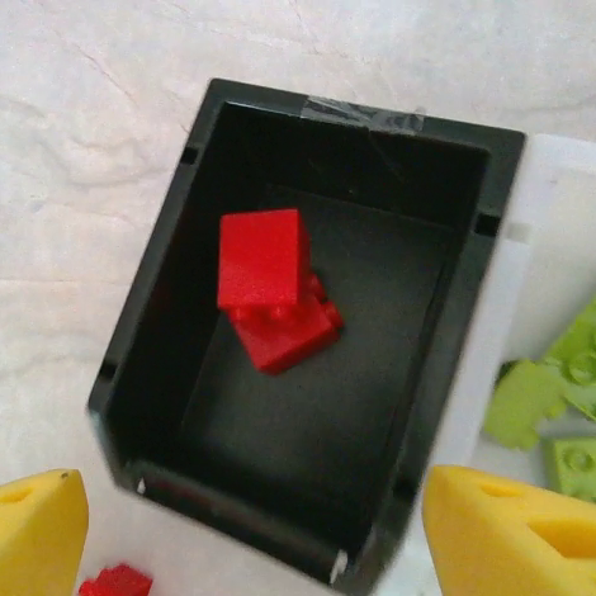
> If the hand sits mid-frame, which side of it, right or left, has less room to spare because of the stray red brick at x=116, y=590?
left
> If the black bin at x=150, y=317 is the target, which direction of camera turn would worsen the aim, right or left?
right
